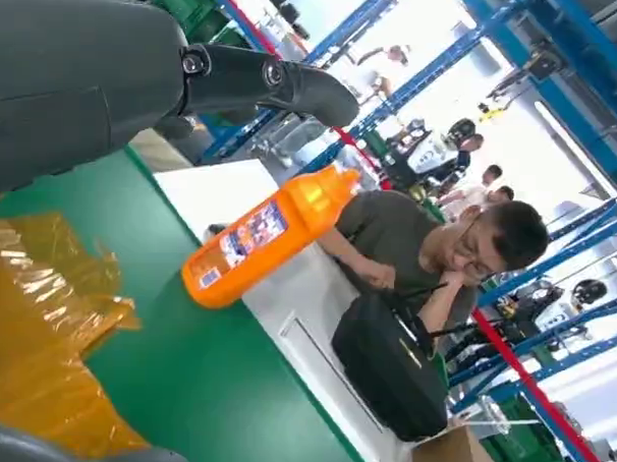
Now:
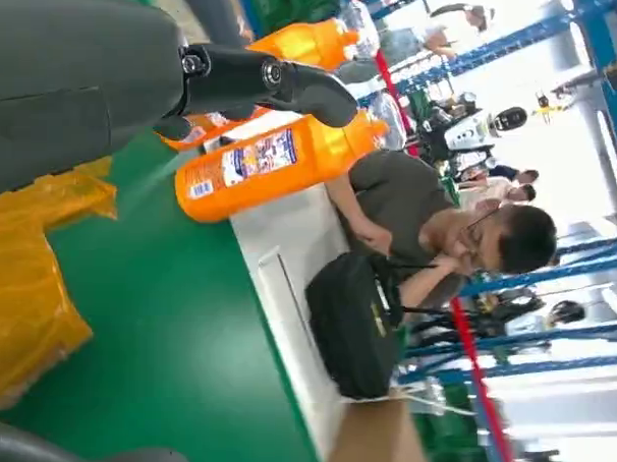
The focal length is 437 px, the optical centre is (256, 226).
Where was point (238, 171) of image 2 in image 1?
[238, 251]
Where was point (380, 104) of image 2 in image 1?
[345, 155]
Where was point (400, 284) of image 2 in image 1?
[419, 312]
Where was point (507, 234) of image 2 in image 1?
[498, 233]
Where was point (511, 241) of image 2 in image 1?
[504, 239]
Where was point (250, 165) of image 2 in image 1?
[248, 242]
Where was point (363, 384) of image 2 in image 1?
[421, 423]
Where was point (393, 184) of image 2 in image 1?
[378, 221]
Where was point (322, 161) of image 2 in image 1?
[310, 220]
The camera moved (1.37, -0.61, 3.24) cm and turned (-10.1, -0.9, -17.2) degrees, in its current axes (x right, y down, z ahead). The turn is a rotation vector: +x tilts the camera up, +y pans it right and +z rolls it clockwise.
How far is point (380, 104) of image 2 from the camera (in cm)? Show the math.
Match in image 1: (345, 155)
Lens distortion: small
Corrected for the turn = (345, 155) rotated by (10.1, 0.9, 17.2) degrees = (385, 106)
Parallax in x = 385 − 380 = 5 px, too small to triangulate
Depth ≈ 50.0 cm
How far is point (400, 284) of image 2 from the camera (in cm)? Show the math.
Match in image 1: (419, 312)
Lens distortion: small
Corrected for the turn = (419, 312) rotated by (10.1, 0.9, 17.2) degrees = (401, 279)
Parallax in y = 279 − 284 = -5 px, too small to triangulate
Depth ≈ 104.6 cm
